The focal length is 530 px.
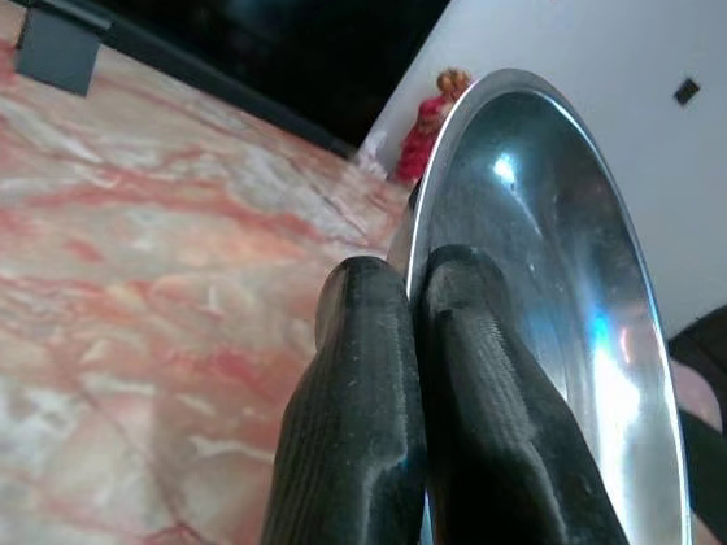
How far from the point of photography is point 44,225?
35.8cm

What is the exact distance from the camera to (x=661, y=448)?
0.220 meters

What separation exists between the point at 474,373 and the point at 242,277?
1.284ft

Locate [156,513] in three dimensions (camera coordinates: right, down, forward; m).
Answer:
(-0.094, 0.109, 0.243)

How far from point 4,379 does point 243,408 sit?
12.4 cm

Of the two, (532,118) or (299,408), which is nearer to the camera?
(299,408)

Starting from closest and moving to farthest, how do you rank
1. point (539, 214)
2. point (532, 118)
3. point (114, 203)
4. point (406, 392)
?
point (406, 392), point (532, 118), point (539, 214), point (114, 203)

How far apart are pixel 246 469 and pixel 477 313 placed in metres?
0.248

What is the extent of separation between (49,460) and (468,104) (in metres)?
0.232

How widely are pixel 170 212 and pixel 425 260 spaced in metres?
0.409

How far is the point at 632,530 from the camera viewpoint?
20.5 centimetres

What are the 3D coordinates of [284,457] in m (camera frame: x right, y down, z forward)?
(-0.009, 0.021, 0.062)

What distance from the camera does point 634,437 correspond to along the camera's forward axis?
223 millimetres

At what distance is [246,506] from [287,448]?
0.770ft

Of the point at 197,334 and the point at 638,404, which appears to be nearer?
the point at 638,404

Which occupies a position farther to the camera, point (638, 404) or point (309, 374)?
point (638, 404)

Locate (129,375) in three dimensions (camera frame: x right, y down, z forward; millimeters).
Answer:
(-130, 57, 295)

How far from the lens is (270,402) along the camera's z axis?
33.8 cm

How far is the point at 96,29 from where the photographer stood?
1.814 feet

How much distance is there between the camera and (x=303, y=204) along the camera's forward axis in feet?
2.157

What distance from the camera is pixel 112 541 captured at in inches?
8.78

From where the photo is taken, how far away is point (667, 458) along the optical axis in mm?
218

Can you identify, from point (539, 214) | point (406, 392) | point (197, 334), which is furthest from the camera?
point (197, 334)
